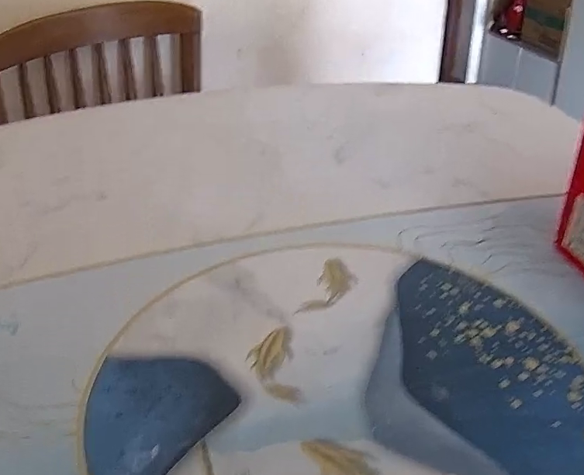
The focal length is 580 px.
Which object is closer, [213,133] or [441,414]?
[441,414]

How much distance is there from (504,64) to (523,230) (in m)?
2.826

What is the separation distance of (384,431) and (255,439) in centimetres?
5.5

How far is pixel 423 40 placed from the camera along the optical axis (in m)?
1.360

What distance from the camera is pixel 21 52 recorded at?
38.27 inches

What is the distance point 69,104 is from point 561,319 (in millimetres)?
1058

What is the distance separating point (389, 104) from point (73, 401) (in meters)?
0.458

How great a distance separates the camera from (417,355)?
0.901 ft

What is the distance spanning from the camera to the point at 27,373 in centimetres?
25.7

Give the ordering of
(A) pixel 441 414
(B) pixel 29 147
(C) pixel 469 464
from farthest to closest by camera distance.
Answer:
(B) pixel 29 147
(A) pixel 441 414
(C) pixel 469 464

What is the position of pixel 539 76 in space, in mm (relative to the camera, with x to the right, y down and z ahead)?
(1206, -845, 2638)

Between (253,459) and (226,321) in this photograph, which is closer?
(253,459)

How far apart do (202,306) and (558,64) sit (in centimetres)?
269.1

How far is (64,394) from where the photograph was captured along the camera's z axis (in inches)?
9.70

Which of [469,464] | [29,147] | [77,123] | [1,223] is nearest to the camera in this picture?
[469,464]

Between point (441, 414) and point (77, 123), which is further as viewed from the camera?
point (77, 123)

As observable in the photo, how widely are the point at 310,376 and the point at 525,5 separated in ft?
9.560

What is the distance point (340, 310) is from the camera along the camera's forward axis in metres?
0.303

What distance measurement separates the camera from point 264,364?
0.874ft

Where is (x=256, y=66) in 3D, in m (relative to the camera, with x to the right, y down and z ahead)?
(-0.080, -0.389, 1.272)

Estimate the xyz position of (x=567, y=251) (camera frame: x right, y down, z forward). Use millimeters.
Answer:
(181, 4, 354)

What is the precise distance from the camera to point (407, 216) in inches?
15.45

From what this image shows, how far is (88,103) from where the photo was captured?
1.131m
